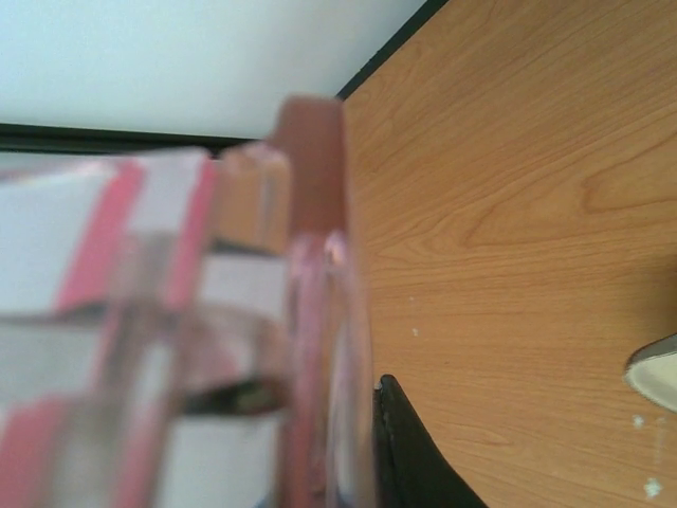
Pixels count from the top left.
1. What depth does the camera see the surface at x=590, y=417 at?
The depth is 0.27 metres.
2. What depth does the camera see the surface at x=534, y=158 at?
The depth is 0.30 metres.
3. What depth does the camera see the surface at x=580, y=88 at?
The depth is 0.26 metres.
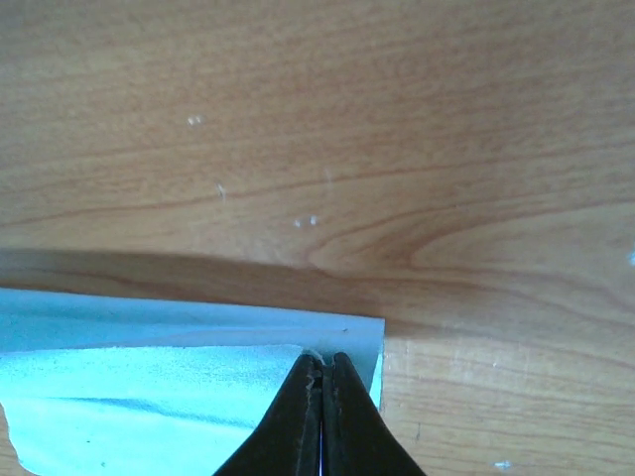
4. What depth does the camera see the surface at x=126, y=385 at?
The depth is 0.12 metres.
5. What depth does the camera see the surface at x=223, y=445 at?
The depth is 0.13 metres.
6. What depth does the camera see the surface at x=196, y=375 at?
The depth is 0.12 metres.
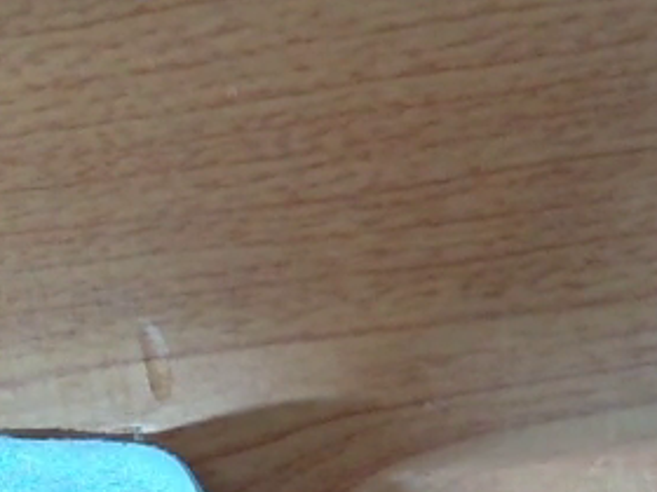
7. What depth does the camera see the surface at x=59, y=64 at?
The depth is 0.10 metres.
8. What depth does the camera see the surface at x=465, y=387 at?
The depth is 0.11 metres.
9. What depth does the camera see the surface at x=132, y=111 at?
The depth is 0.10 metres.
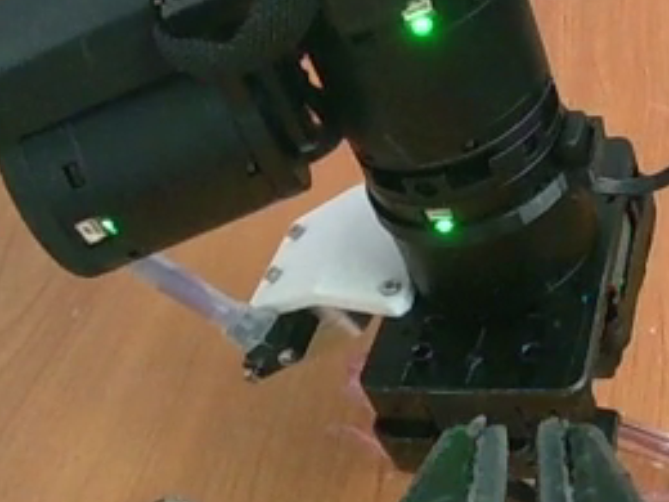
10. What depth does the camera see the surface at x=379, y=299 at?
The depth is 0.30 metres.
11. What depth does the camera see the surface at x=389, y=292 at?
The depth is 0.30 metres.
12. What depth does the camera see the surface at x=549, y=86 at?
The depth is 0.25 metres.
